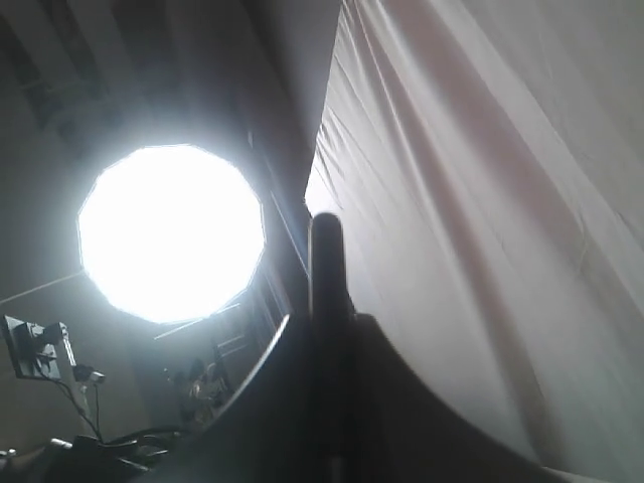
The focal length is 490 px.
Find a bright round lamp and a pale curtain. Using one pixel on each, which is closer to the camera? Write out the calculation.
Bright round lamp: at (171, 232), depth ≈ 253.4 cm
Pale curtain: at (483, 201), depth ≈ 83.3 cm
Comparison: 83.3 < 253.4
Answer: pale curtain
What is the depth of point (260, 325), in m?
3.861
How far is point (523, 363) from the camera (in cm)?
92.9
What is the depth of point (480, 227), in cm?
87.6
